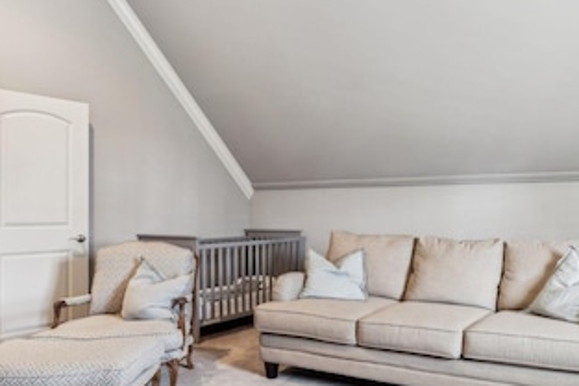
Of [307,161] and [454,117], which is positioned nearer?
[454,117]

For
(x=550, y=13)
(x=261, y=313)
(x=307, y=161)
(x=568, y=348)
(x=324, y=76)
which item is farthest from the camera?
(x=307, y=161)

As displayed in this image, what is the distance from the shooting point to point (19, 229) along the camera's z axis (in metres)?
4.27

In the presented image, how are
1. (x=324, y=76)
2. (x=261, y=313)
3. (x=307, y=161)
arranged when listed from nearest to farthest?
1. (x=261, y=313)
2. (x=324, y=76)
3. (x=307, y=161)

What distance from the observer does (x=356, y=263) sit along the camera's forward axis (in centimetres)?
390

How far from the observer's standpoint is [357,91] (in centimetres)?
422

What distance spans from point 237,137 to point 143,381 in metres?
3.06

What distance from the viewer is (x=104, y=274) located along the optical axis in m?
3.87

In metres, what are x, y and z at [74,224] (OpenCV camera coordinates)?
(-1.64, 0.26, 4.53)

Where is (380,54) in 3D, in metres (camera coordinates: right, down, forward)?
(0.70, -1.03, 3.84)

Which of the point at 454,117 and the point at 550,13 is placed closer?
the point at 550,13

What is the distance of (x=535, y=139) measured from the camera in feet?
12.4

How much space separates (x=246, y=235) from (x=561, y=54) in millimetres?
3840

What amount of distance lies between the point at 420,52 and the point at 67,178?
9.58 feet

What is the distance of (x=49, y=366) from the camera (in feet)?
8.69

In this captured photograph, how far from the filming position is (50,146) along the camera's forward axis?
443cm

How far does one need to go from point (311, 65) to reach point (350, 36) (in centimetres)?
50

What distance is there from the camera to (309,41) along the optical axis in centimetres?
406

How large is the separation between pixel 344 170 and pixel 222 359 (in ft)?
6.87

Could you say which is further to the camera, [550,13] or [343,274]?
[343,274]

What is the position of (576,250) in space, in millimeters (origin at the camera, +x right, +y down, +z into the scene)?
(1874, 373, 3080)

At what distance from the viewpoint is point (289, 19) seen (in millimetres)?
4000

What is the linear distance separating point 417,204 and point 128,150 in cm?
265
